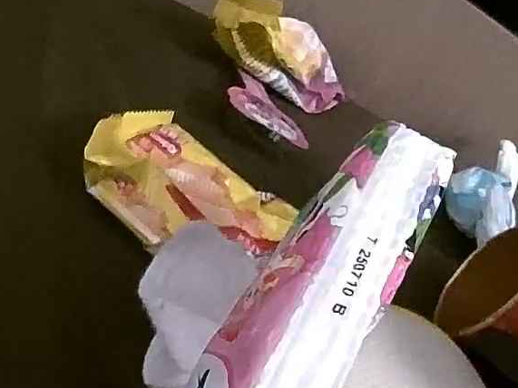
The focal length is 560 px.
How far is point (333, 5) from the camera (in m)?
0.366
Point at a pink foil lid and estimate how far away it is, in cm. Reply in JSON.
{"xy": [269, 112], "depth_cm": 29.4}
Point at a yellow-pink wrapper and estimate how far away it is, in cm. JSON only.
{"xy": [278, 49], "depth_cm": 31.1}
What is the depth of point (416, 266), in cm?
29.9
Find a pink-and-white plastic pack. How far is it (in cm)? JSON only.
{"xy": [324, 294], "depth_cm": 11.7}
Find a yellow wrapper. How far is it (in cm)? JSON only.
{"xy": [161, 194], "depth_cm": 20.6}
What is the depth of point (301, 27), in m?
0.356
